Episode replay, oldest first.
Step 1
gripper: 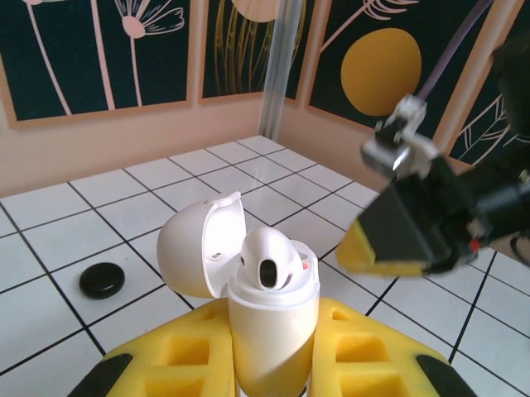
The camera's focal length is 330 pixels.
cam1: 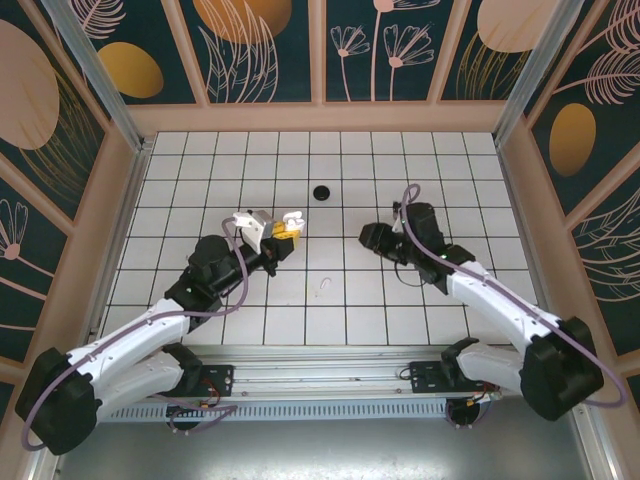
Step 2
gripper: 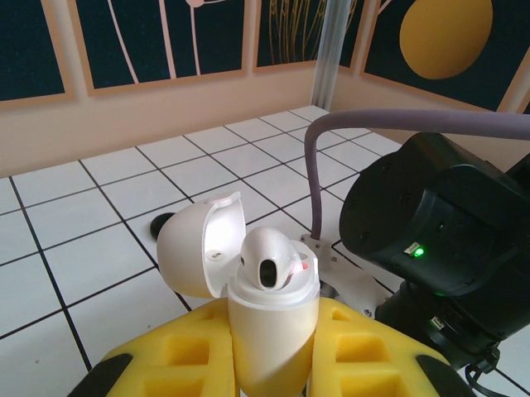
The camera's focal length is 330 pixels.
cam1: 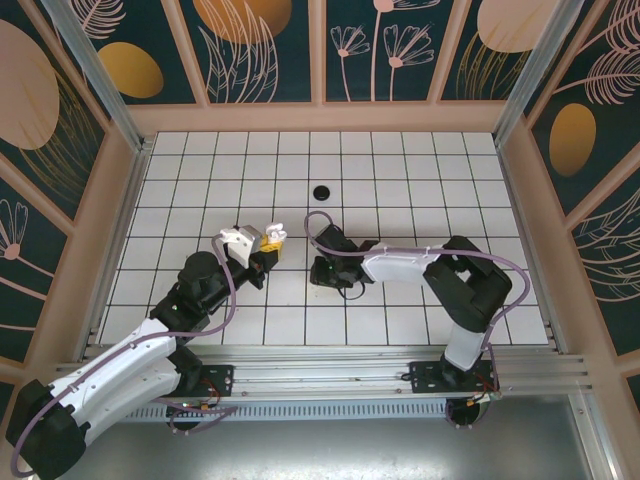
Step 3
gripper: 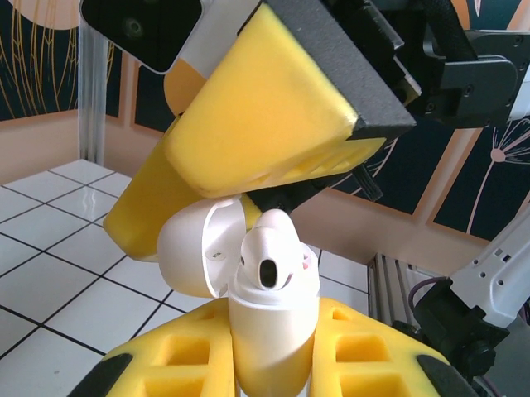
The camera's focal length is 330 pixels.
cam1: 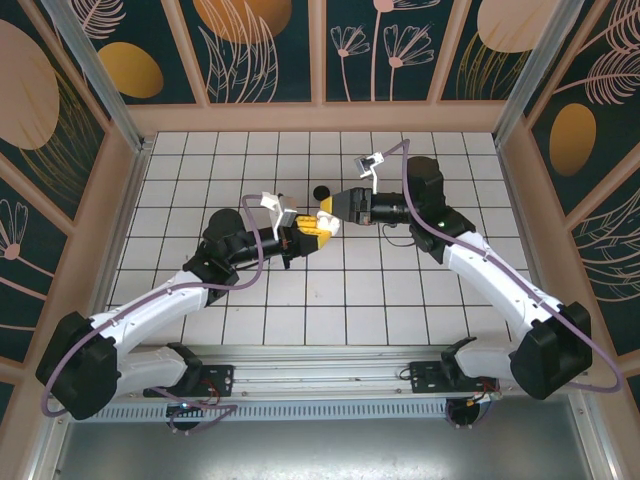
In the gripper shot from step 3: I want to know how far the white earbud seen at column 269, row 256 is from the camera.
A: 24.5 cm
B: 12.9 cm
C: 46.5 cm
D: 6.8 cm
D
